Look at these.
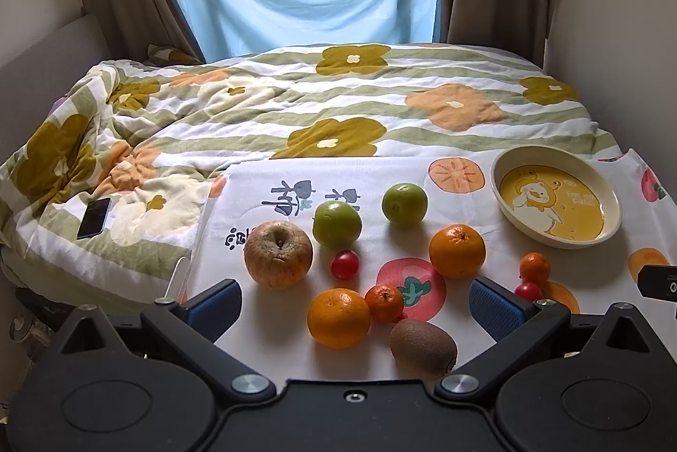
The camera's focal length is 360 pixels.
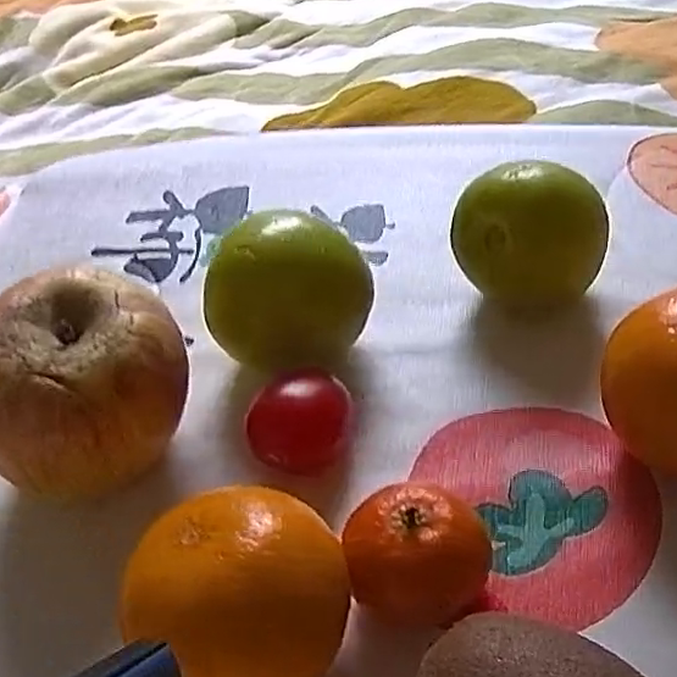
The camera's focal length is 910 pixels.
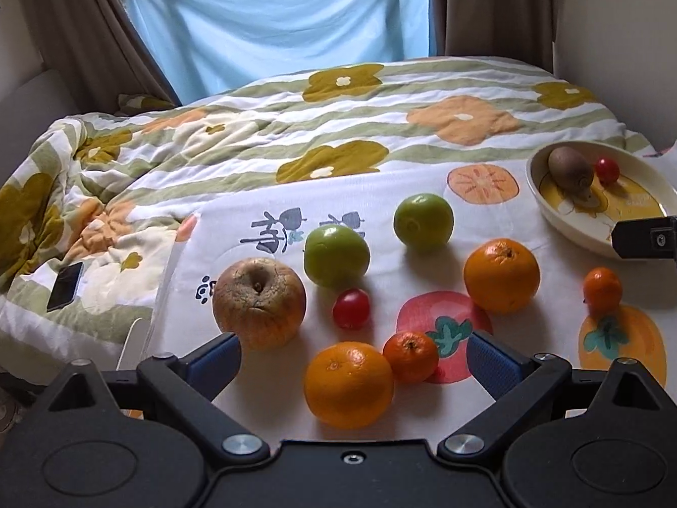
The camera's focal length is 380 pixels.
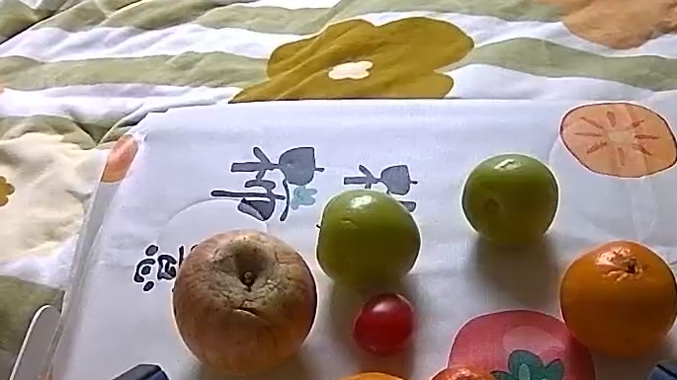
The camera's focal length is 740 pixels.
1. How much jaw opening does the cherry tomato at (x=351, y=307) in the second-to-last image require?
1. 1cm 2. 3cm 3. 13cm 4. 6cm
2.
